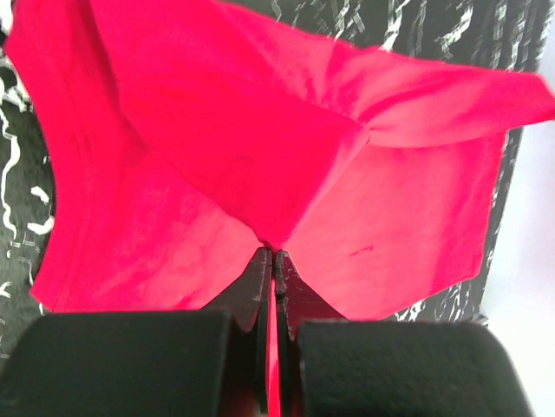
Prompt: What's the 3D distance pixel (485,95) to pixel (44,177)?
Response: 458 millimeters.

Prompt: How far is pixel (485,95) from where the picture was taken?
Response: 405 millimeters.

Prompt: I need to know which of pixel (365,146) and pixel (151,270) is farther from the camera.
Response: Pixel (365,146).

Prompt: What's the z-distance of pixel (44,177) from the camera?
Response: 207 millimeters.

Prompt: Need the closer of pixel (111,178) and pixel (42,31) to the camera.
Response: Pixel (42,31).

